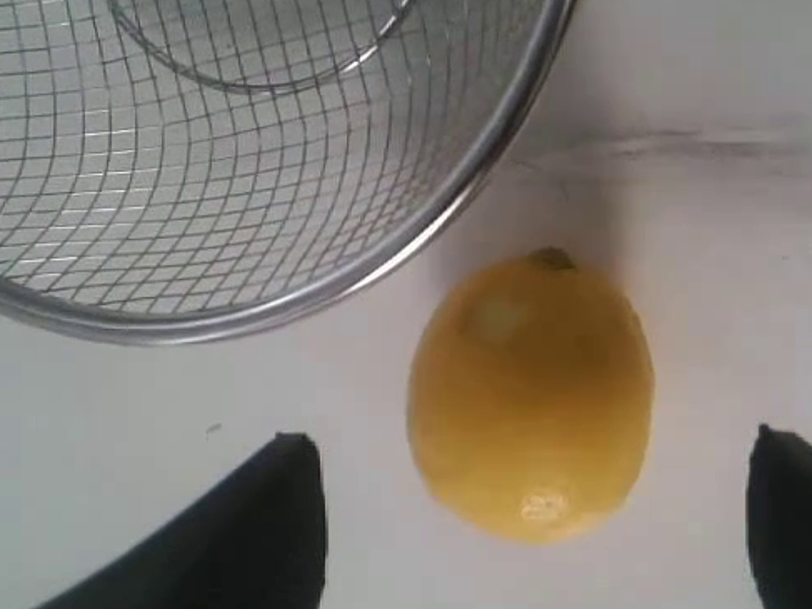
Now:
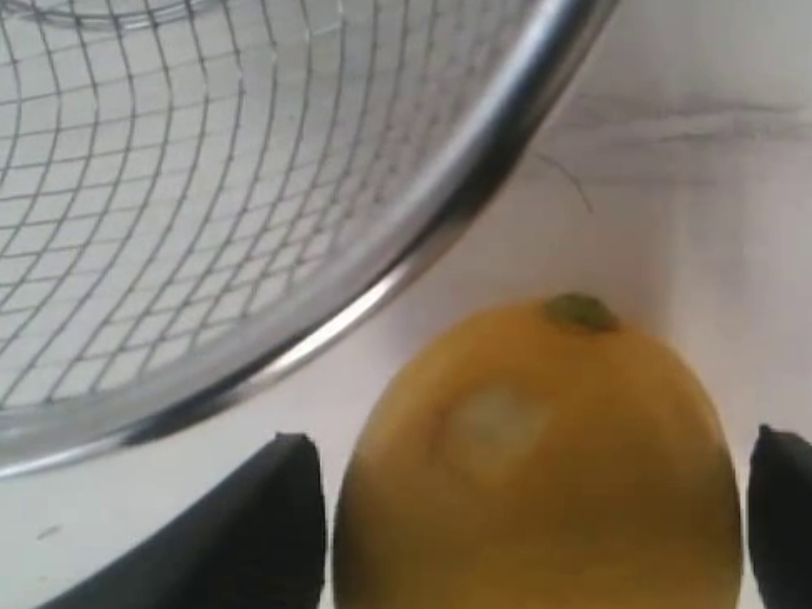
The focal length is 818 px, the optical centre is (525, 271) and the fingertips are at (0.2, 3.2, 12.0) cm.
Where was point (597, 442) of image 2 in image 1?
[555, 323]
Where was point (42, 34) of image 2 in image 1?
[226, 97]
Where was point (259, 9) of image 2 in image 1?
[359, 80]
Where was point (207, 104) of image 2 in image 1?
[328, 138]
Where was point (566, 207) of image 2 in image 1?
[552, 199]
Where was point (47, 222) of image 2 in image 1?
[236, 212]
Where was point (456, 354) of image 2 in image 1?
[479, 283]
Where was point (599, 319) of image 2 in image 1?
[561, 261]
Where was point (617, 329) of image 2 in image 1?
[573, 267]
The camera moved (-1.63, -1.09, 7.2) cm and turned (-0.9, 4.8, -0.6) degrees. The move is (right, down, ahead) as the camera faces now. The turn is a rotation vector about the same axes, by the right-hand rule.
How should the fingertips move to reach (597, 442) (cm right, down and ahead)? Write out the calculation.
Match in image 1: (555, 323)
Lens distortion: small
Corrected for the turn = (555, 323) rotated by (0.9, -4.8, 0.6) degrees = (486, 310)
Shift in y = 310 − 442 = -132 px
Pixels from centre = 310 − 271 = 39 px
Depth = (focal length × move down − pixels from centre × move ahead) / shift = (818 × (-1.09) − 39 × 7.2) / (-132) = (-891.62 − 280.8) / (-132) = -1172.42 / (-132) = 8.9 cm
Right of the camera = (x − centre x) × depth / focal length = (597 − 525) × 8.9 / 818 = 0.8 cm
Down from the camera = (y − centre y) × depth / focal length = (442 − 271) × 8.9 / 818 = 1.9 cm
Offset = (right, down, depth) − fingertips = (0.8, 1.9, 8.9) − (0.2, 3.2, 12.0) = (0.6, -1.3, -3.1) cm
Would the fingertips close on that exact spot? no
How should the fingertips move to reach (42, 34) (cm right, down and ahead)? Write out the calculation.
Match in image 1: (226, 97)
Lens distortion: small
Corrected for the turn = (226, 97) rotated by (0.9, -4.8, 0.6) degrees = (146, 74)
Shift in x = 146 − 42 = 104 px
Pixels from centre = 146 − 525 = -379 px
Depth = (focal length × move right − pixels from centre × move ahead) / shift = (818 × (-1.63) − (-379) × 7.2) / 104 = (-1333.34 − (-2728.8)) / 104 = 1395.46 / 104 = 13.4 cm
Right of the camera = (x − centre x) × depth / focal length = (42 − 525) × 13.4 / 818 = -7.9 cm
Down from the camera = (y − centre y) × depth / focal length = (34 − 271) × 13.4 / 818 = -3.9 cm
Offset = (right, down, depth) − fingertips = (-7.9, -3.9, 13.4) − (0.2, 3.2, 12.0) = (-8.1, -7.1, 1.4) cm
Would the fingertips close on that exact spot? no
